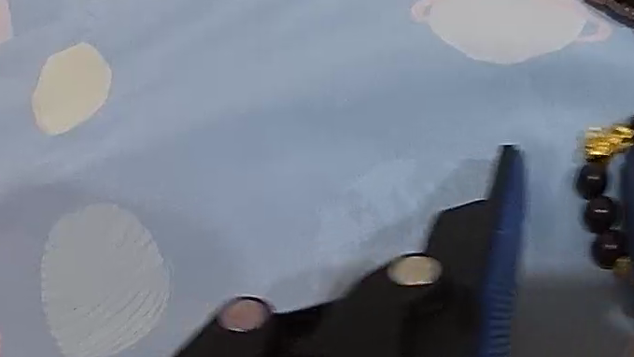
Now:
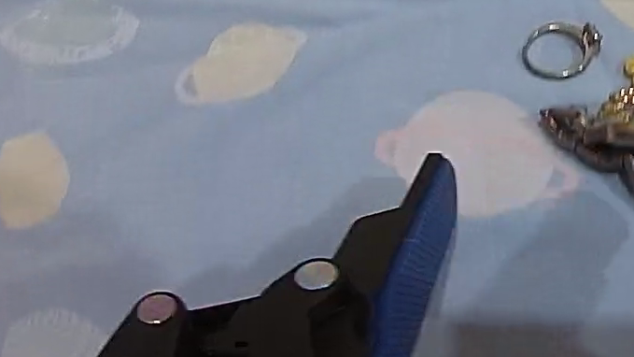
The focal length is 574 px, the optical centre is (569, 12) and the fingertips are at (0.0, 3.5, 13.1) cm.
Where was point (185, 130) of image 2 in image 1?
[226, 18]
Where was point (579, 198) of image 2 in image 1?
[612, 43]
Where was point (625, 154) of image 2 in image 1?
out of view
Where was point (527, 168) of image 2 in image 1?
[560, 20]
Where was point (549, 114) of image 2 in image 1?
out of view
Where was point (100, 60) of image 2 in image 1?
out of view
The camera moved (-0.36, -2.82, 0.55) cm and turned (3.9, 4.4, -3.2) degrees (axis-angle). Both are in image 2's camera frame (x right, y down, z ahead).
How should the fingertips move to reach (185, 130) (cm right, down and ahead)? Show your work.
In image 1: (226, 18)
Lens distortion: too large to triangulate
Depth ~ 13.7 cm
Right of the camera ~ -11.2 cm
Down from the camera ~ 3.4 cm
From the fingertips = (right, down, depth) - fingertips = (-11.2, 3.4, 13.7) - (0.0, 3.5, 13.1) = (-11.2, -0.1, 0.6) cm
Is that point where the fingertips would close? no
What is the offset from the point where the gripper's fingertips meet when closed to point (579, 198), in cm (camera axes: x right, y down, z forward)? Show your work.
In image 1: (612, 43)
Lens distortion: small
Without the rotation = (612, 43) rotated by (-3.9, -4.4, 3.2) degrees = (565, 83)
Shift in y = 83 - 198 = -115 px
Pixels from centre = 83 - 12 = 71 px
Depth = (focal length * move down - pixels from centre * move ahead) / shift = (574 * (-2.82) - 71 * 0.55) / (-115) = (-1618.68 - 39.05) / (-115) = -1657.73 / (-115) = 14.4 cm
Right of the camera = (x - centre x) * depth / focal length = (579 - 569) * 14.4 / 574 = 0.3 cm
Down from the camera = (y - centre y) * depth / focal length = (198 - 12) * 14.4 / 574 = 4.7 cm
From the fingertips = (right, down, depth) - fingertips = (0.3, 4.7, 14.4) - (0.0, 3.5, 13.1) = (0.3, 1.2, 1.3) cm
Is that point where the fingertips would close? maybe
